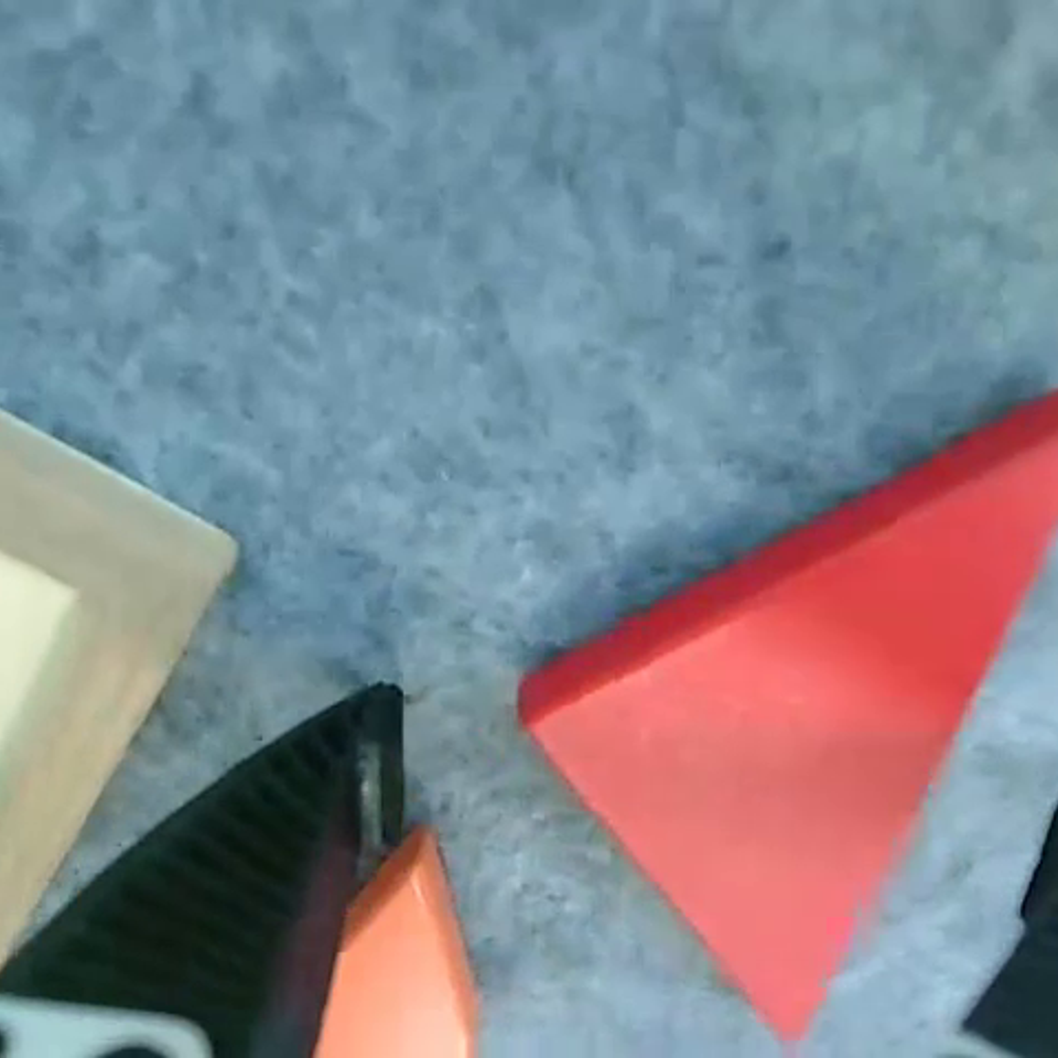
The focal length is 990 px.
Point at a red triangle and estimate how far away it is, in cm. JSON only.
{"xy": [814, 706], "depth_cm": 10.6}
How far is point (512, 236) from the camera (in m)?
0.098
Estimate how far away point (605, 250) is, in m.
0.098
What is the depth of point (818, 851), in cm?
11.4
